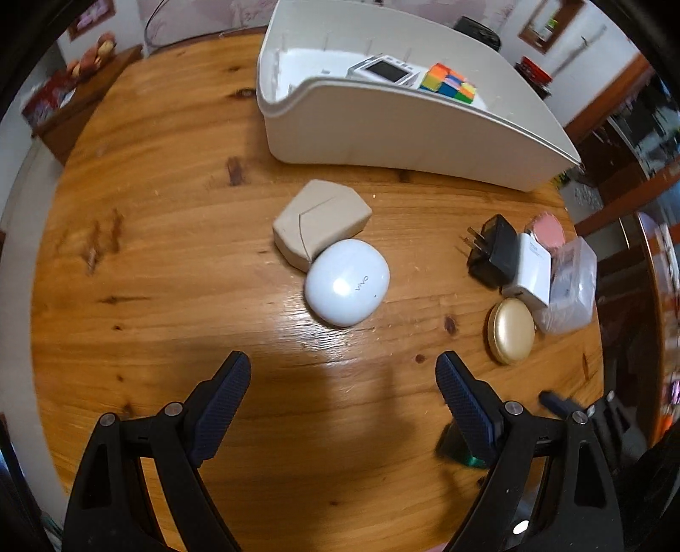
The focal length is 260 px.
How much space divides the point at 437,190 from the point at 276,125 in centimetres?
14.3

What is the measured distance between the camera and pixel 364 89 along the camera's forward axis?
0.11 m

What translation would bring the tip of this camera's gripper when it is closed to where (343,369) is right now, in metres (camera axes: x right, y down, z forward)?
(0.002, 0.017, 0.023)

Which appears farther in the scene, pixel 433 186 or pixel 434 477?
pixel 433 186

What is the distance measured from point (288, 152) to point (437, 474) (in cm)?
25.5

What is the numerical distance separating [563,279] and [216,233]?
279mm

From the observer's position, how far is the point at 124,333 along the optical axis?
0.424ft

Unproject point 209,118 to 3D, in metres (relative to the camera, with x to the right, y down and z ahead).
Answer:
(-0.121, -0.153, 0.183)

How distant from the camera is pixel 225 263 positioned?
15.6 centimetres

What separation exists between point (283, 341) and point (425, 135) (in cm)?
16.6

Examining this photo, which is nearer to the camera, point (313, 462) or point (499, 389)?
point (313, 462)

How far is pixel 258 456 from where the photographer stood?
0.13 metres

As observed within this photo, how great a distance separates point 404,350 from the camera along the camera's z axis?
164mm

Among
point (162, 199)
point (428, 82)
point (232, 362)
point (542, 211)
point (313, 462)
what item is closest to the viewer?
point (232, 362)

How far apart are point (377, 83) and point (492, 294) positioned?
0.579 feet

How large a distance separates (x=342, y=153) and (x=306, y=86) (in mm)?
68

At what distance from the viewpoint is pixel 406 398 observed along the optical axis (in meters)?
0.16

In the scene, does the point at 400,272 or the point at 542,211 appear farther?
the point at 542,211

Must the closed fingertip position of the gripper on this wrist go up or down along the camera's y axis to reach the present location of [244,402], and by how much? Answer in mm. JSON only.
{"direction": "down", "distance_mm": 36}

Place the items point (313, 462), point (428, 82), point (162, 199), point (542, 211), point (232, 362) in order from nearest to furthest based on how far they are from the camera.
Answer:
point (232, 362), point (313, 462), point (162, 199), point (428, 82), point (542, 211)

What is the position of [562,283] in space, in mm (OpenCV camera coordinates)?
(190, -1, 164)

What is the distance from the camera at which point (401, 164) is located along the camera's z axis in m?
0.19

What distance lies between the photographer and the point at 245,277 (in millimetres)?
156

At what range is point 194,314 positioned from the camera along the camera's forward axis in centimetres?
14.4

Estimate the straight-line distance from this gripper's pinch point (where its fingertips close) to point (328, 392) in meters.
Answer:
0.04

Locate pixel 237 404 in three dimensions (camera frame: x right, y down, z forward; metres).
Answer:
(-0.042, 0.049, 0.092)

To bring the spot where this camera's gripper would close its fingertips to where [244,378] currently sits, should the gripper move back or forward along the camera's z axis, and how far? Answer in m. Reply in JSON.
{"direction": "back", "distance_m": 0.029}
